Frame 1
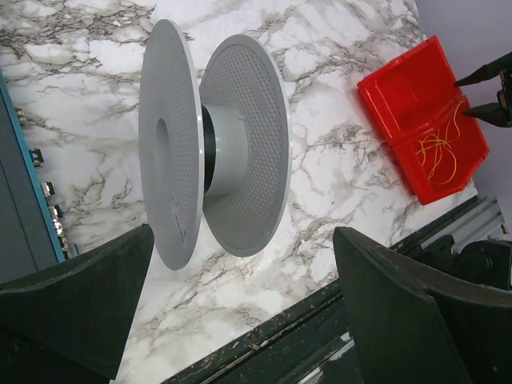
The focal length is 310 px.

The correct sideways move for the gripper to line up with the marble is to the left.
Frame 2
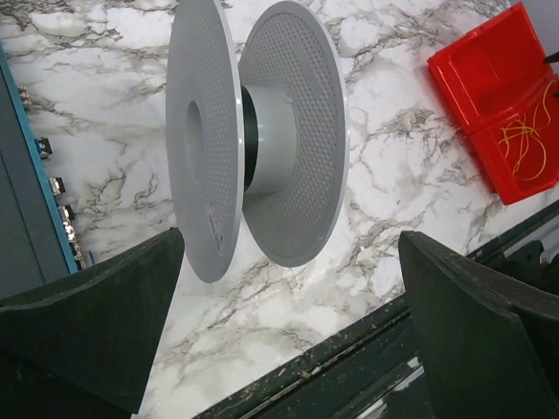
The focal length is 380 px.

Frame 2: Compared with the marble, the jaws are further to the right in the image.
